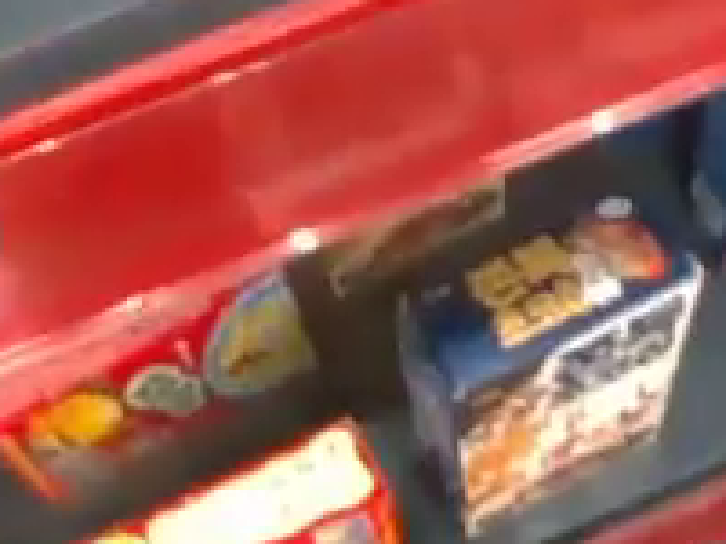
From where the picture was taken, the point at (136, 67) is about 18.0 cm away.
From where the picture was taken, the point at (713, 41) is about 20.4 cm away.
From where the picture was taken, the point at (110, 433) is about 52.2 cm away.
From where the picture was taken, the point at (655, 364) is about 45.3 cm away.
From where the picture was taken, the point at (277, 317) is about 52.1 cm away.
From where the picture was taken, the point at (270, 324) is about 52.2 cm away.
